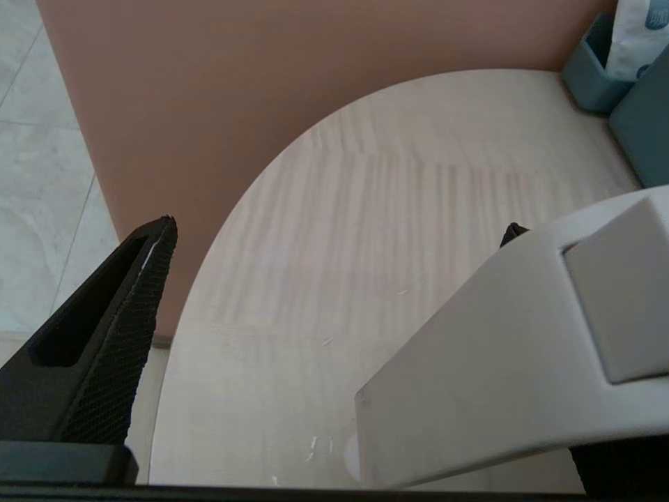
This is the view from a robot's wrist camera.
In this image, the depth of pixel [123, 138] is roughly 47.1 cm.
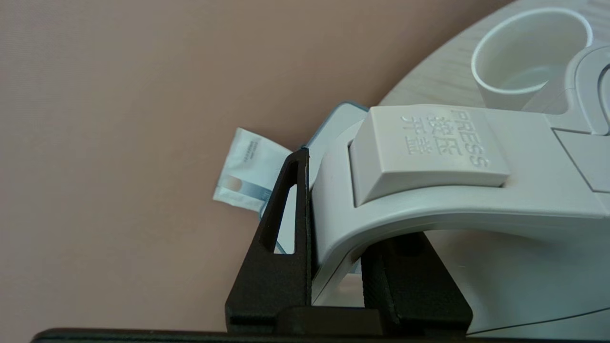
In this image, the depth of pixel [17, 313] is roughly 37.0 cm.
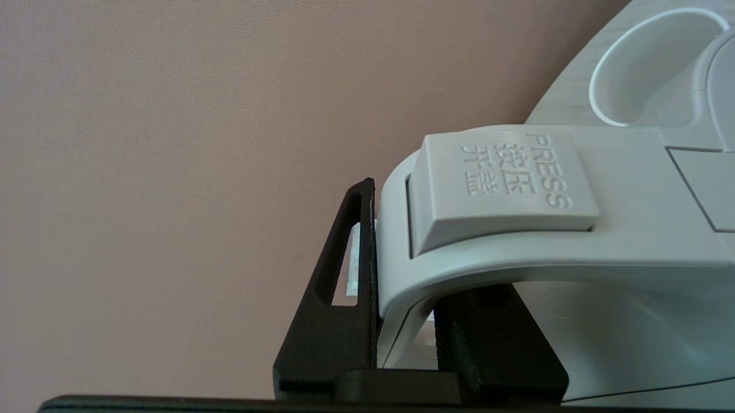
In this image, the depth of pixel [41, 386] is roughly 36.8 cm.
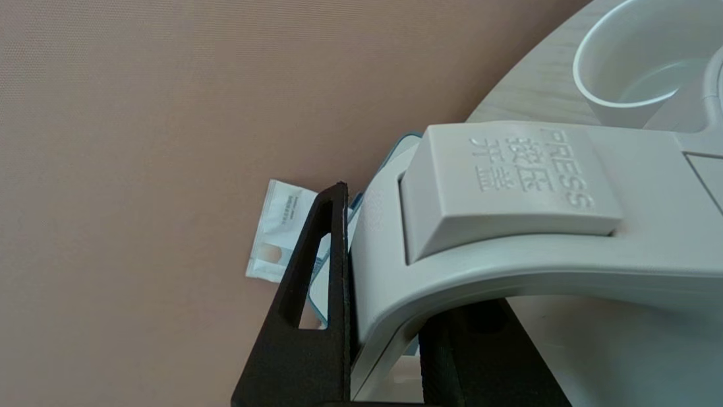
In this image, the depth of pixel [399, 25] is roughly 38.5 cm.
